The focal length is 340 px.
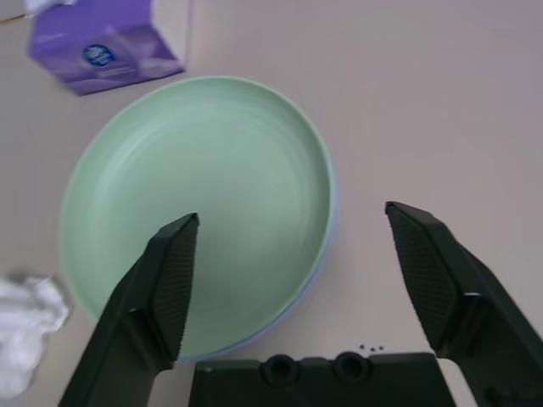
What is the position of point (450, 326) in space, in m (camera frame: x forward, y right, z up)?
(0.080, 0.044, -0.030)

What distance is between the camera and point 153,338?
0.279ft

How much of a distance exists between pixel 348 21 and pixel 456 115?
127mm

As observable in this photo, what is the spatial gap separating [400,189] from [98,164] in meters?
0.23

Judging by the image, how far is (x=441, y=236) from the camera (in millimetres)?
93

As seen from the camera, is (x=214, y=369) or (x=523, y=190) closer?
(x=214, y=369)

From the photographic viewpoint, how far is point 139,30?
270 mm

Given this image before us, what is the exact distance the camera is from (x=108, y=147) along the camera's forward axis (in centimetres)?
26.7

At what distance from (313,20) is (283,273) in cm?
22.8

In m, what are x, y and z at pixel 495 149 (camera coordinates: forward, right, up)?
(0.231, 0.157, 0.037)

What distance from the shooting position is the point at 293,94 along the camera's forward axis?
278 millimetres

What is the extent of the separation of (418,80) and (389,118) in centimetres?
4.0

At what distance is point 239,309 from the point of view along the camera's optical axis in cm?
21.5

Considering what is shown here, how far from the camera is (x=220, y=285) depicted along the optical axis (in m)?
0.23

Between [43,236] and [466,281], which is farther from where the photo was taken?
[43,236]

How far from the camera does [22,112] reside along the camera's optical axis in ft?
1.09

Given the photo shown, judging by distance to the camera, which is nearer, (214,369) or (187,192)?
(214,369)

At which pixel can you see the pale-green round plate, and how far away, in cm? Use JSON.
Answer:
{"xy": [203, 203], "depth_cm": 25.4}
